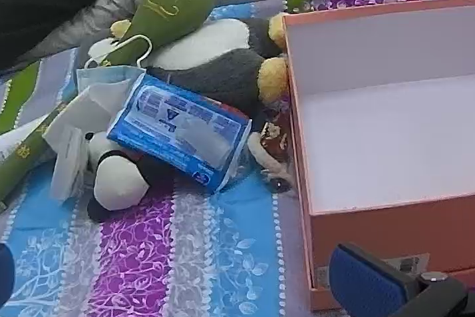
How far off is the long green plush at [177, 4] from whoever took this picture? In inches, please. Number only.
24.2
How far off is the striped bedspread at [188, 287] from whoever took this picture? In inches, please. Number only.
17.2
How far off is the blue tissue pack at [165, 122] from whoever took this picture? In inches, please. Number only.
22.0
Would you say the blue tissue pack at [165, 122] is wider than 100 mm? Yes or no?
No
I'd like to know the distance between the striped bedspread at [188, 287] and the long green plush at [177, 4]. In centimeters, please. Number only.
35.1
